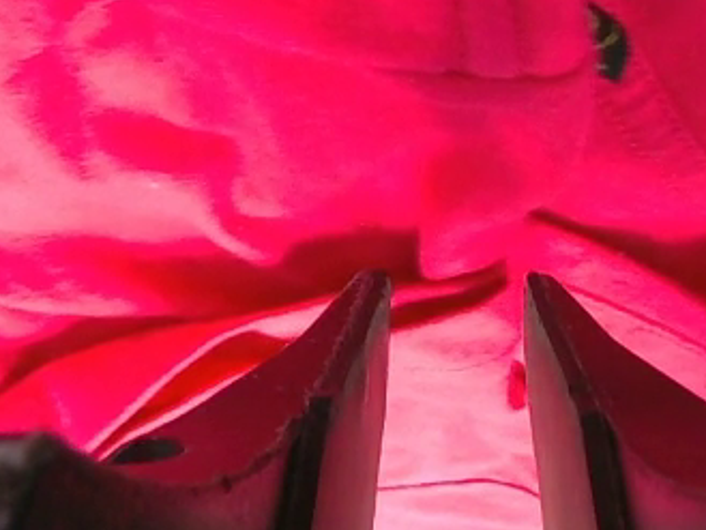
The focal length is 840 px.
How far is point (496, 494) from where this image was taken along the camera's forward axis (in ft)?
0.92

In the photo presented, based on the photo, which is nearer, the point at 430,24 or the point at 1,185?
the point at 430,24

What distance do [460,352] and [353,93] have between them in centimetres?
7.7

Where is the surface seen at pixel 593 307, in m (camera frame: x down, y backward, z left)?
(0.009, -0.167, -0.049)

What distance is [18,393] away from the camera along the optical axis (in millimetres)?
206

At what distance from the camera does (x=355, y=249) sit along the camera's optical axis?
0.16 m

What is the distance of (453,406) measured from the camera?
22.4 cm

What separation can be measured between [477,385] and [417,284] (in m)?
0.06

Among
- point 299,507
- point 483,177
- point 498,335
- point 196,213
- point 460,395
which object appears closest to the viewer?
point 299,507

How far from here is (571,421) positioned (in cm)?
8.8

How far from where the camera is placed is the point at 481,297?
0.16 metres

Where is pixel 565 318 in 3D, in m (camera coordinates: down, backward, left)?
(0.008, -0.119, -0.031)

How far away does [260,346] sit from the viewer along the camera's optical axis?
0.18 metres

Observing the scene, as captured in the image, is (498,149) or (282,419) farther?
(498,149)

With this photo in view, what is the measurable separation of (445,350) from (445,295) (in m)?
0.02

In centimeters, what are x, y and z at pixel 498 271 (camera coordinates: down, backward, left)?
(0.1, -15.8, -2.8)

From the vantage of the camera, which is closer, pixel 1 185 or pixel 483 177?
pixel 483 177

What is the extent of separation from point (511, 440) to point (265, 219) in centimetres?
12.3

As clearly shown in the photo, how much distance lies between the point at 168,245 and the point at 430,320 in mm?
52

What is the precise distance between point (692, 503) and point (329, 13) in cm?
7.8

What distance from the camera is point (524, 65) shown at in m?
0.11

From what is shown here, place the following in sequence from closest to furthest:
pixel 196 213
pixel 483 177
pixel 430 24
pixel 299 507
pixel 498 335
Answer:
pixel 299 507
pixel 430 24
pixel 483 177
pixel 196 213
pixel 498 335

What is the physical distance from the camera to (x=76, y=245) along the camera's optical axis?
0.17 meters
